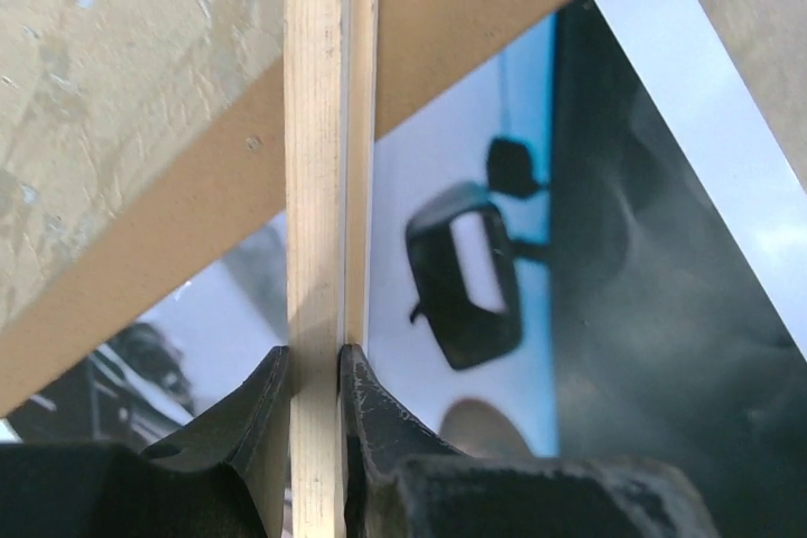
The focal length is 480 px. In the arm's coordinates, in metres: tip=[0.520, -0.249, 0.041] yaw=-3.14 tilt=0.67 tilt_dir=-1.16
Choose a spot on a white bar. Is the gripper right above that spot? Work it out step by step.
White bar: pixel (662, 28)
Spot straight below the gripper: (319, 355)
Error right in the picture ≈ 0.085 m
Error up in the picture ≈ 0.090 m
Picture right, in the arm's axes = (cos(yaw), sin(yaw)) = (cos(-3.14), sin(-3.14)) = (-1.000, -0.002)
Picture up, in the arm's axes = (-sin(yaw), cos(yaw)) = (0.002, -1.000)
Move = error right · picture right + error up · picture up = 0.085 · (-1.000, -0.002) + 0.090 · (0.002, -1.000) = (-0.085, -0.090) m
Target = tip + move = (0.520, -0.249) + (-0.085, -0.090) = (0.435, -0.339) m
Length of the move = √((-0.085)² + (-0.090)²) = 0.124 m
Lined up (within 0.02 m)? 0.124 ≥ 0.02, so no
